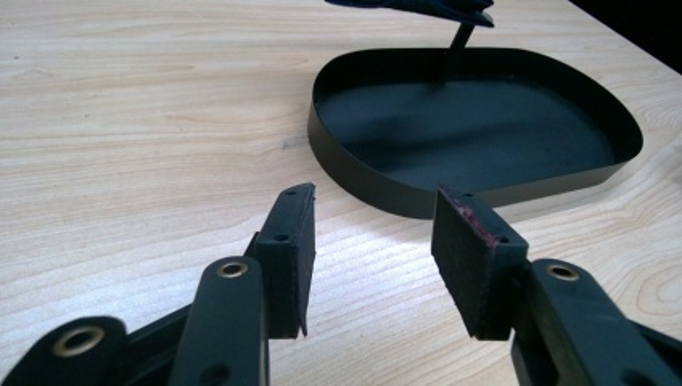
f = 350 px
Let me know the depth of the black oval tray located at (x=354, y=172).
216 millimeters
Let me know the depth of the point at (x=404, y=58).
305 millimeters
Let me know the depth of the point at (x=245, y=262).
72 millimeters
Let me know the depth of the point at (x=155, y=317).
161 millimeters
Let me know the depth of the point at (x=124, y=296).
163 millimeters
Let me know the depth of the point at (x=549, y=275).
66 millimeters
